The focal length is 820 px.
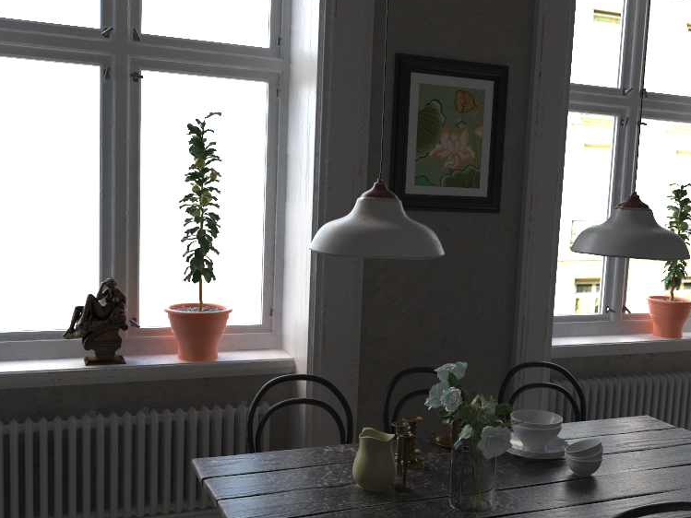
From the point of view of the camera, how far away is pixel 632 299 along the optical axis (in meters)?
8.76

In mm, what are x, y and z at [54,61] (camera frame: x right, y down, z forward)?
(-1095, -747, 3195)

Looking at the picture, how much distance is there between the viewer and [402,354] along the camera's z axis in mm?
3400

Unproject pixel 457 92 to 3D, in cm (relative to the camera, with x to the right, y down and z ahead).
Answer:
(46, -68, 335)

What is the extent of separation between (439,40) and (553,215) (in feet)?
2.97

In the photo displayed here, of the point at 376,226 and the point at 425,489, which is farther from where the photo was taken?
the point at 425,489

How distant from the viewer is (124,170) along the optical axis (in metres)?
3.29

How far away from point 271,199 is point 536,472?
162 cm

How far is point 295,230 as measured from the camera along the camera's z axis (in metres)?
3.39

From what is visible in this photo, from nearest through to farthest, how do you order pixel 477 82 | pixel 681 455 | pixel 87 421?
pixel 681 455, pixel 87 421, pixel 477 82

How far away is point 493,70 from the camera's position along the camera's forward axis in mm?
3389

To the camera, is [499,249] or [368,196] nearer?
[368,196]

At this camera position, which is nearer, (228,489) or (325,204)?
(228,489)

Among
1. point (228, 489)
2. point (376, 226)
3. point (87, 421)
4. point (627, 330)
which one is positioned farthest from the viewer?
point (627, 330)

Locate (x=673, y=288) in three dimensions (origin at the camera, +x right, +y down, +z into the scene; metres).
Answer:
(1.74, 0.16, 4.22)

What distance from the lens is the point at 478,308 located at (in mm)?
3506

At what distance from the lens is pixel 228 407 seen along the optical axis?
3.30 metres

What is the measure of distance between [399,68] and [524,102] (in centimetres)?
60

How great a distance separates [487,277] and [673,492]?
1.29 meters

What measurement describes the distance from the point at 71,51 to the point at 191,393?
1.40m

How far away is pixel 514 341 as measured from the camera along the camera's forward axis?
141 inches

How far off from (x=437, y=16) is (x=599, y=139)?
5.58 meters

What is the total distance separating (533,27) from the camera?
11.3 ft
